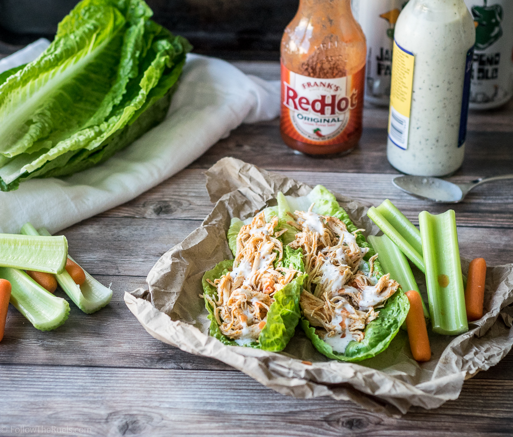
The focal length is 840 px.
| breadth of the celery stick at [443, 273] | 2 cm |
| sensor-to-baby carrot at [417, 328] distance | 53 cm |
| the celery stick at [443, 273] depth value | 56 cm |
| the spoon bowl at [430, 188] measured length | 6 cm |
